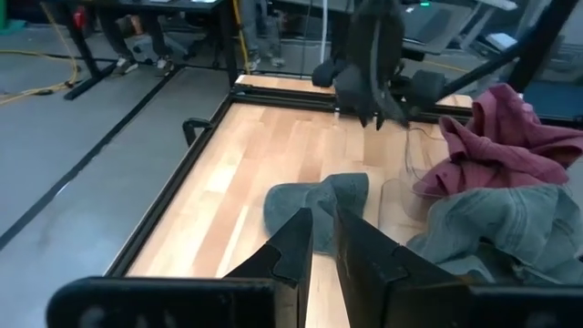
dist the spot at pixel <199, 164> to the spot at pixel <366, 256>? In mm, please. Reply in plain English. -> The vector from the spot at pixel <199, 164> to the spot at pixel <366, 256> has a length of 652 mm.
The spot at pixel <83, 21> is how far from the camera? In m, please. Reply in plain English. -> The z-distance from the camera to the spot at pixel <83, 21> is 3.197 m.
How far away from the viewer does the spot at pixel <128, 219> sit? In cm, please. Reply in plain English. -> From where the picture was taken, the spot at pixel <128, 219> is about 158.5 cm away.
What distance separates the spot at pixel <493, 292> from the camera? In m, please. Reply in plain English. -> The range from the camera to the spot at pixel <493, 292> is 0.035 m.
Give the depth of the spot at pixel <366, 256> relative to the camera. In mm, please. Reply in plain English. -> From where the picture was taken, the spot at pixel <366, 256> is about 68 mm away.
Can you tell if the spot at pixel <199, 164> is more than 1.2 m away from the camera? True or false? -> false
